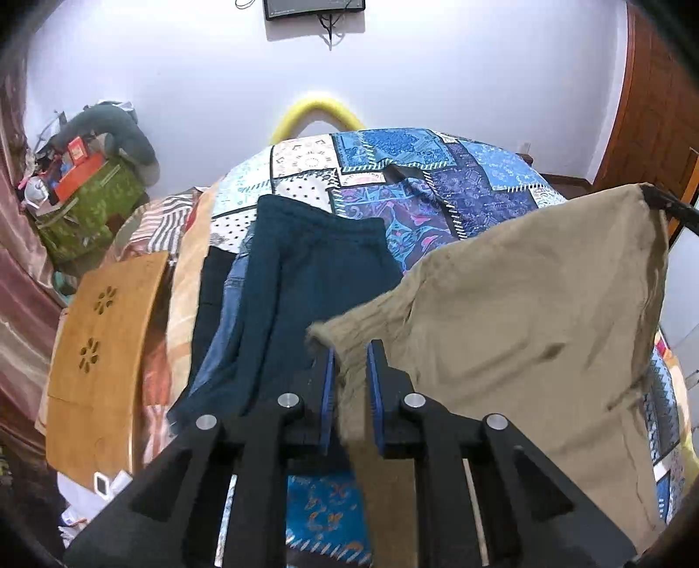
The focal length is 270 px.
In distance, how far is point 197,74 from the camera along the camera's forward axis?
0.79 metres

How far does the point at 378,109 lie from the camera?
3.626 ft

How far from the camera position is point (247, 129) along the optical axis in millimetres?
1074

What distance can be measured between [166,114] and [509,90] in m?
1.80

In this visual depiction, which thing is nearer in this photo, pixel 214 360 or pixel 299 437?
pixel 299 437

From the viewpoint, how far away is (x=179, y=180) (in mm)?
1176

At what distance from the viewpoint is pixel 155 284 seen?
432 mm

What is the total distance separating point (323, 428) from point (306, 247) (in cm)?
26.8

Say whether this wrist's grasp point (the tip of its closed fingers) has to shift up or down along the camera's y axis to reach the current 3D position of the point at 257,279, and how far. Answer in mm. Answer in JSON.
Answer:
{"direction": "up", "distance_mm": 37}

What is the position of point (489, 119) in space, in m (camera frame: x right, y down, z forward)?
(0.779, -0.909, 1.166)

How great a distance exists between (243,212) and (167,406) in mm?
366

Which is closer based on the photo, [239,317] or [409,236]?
[239,317]

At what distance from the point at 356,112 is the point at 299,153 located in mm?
813

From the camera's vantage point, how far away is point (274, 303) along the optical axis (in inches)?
11.09

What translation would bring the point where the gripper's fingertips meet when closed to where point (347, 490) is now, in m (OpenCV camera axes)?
(-0.003, 0.176, 0.079)

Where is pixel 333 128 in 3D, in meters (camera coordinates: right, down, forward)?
(-0.081, -0.736, 1.147)

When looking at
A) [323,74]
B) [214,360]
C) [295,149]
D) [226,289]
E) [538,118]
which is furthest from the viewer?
[538,118]

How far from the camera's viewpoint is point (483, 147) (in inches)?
21.14

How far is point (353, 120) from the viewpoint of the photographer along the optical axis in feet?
3.66

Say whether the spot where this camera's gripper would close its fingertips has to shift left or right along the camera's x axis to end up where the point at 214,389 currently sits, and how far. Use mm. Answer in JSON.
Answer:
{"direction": "left", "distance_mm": 136}

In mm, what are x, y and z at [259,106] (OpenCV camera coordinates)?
(-421, -806, 1000)

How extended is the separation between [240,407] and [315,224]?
228 mm

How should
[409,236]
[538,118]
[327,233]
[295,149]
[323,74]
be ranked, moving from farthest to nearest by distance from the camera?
[538,118] → [323,74] → [295,149] → [409,236] → [327,233]

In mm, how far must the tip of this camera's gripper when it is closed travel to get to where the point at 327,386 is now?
48

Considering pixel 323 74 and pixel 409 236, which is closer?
pixel 409 236

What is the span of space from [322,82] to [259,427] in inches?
51.26

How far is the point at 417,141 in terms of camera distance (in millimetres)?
553
